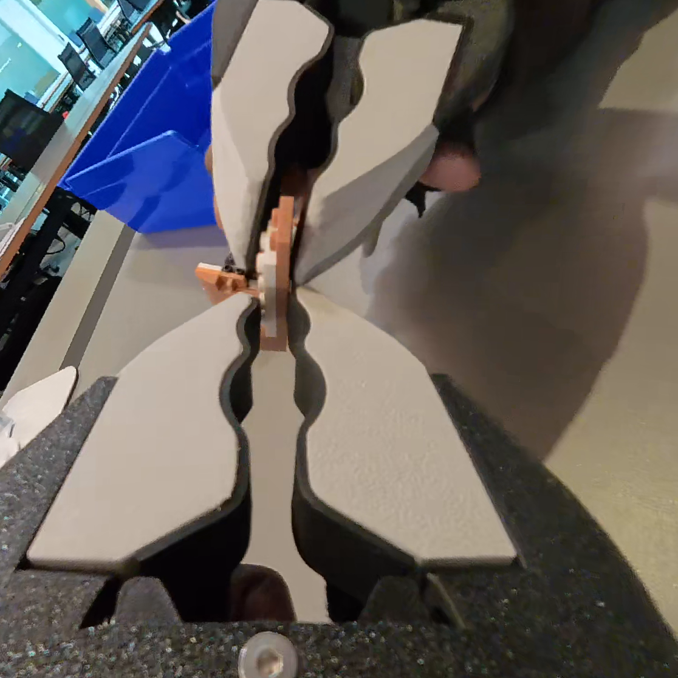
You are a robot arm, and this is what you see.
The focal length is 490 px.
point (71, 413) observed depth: 8.1 cm
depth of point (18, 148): 269.3 cm
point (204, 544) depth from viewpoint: 6.7 cm
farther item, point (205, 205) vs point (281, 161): point (205, 205)
